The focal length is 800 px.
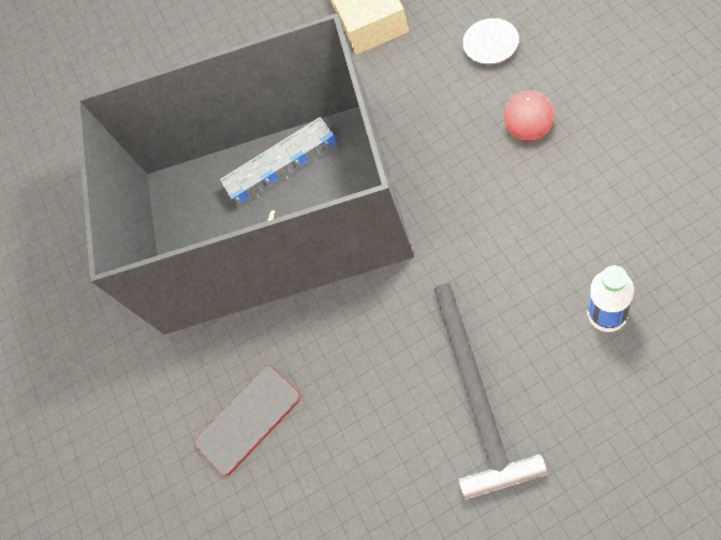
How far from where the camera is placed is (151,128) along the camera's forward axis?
4.110 feet

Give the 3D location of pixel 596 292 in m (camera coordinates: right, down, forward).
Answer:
(0.301, 0.029, 1.012)

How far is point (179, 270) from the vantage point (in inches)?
42.00

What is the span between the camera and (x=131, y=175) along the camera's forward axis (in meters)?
1.284

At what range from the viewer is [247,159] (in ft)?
4.355

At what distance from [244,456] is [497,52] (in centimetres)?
75.0

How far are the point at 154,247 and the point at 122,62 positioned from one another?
16.01 inches

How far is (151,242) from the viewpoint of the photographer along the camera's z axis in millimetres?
1283

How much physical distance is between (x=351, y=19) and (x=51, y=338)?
706 mm

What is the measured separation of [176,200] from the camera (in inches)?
52.17

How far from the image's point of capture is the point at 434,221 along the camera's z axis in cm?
121.4

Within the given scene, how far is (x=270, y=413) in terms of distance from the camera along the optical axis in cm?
114.4

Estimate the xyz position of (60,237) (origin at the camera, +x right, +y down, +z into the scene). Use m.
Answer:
(-0.499, -0.055, 1.349)

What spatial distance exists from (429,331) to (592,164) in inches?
14.07

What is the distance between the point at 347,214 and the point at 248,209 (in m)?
0.300

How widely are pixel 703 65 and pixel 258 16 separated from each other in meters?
0.770

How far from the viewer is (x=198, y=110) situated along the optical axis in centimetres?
124.1

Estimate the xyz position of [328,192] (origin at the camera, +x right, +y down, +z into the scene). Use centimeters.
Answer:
(-5.0, -12.3, 126.9)
